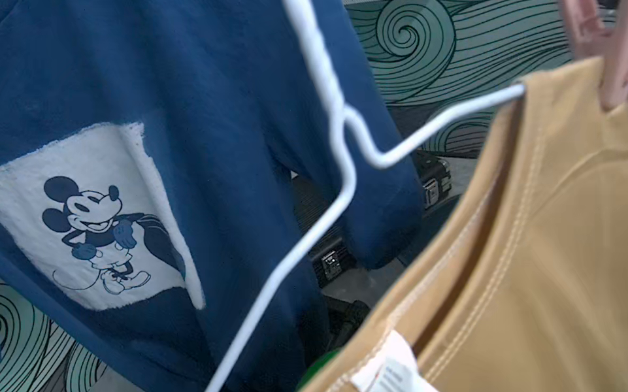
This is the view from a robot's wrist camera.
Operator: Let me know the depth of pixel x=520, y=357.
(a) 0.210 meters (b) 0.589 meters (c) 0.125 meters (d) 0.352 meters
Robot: a
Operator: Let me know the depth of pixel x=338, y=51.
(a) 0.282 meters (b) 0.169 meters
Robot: a
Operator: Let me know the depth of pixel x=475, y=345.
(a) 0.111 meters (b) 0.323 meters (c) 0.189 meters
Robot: c
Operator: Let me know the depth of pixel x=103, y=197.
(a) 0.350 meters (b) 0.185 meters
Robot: a
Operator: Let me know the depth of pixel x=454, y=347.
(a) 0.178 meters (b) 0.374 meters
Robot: a
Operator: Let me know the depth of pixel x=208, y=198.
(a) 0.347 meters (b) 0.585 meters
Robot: a
